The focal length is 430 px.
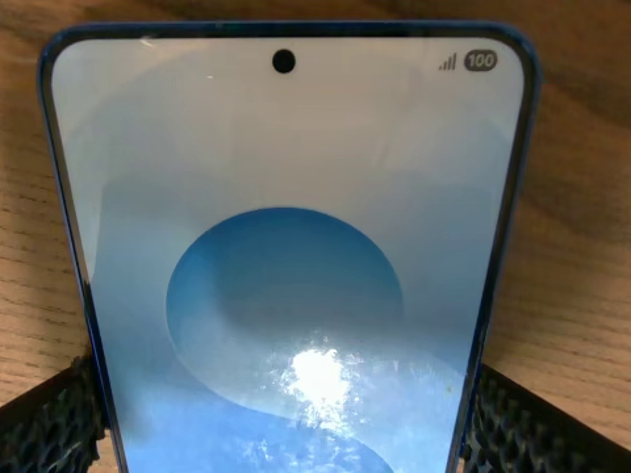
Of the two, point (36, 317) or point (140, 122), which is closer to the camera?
point (140, 122)

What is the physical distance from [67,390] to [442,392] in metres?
0.074

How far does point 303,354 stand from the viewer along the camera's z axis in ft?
0.264

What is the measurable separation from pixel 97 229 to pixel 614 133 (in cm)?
9.2

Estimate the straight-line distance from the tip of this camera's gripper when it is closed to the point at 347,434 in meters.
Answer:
0.018

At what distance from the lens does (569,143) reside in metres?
0.079

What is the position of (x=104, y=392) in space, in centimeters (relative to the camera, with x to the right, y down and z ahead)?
(-4.4, 3.2, 8.5)

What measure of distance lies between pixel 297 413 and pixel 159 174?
0.054 m

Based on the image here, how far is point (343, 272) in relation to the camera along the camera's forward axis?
75mm

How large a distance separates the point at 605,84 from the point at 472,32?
0.029 metres

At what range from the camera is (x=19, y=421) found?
65 mm

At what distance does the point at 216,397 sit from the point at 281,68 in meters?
0.062

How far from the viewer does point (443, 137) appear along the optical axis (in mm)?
67

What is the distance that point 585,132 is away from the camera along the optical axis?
78 mm

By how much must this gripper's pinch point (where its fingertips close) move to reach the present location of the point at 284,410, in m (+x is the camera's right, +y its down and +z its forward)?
(0.002, 0.001, -0.010)

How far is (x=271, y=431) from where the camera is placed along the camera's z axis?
0.087m

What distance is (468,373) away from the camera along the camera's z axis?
0.085 metres

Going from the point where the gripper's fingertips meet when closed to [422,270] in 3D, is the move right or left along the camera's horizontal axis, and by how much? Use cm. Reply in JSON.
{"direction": "right", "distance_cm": 2.7}

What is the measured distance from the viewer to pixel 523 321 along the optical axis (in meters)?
0.093

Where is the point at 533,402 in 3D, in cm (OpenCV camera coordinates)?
(3.8, 2.9, 7.8)

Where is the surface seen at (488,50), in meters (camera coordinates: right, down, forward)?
(0.025, -0.027, 0.063)

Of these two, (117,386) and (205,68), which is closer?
(205,68)

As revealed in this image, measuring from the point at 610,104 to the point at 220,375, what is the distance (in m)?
0.085
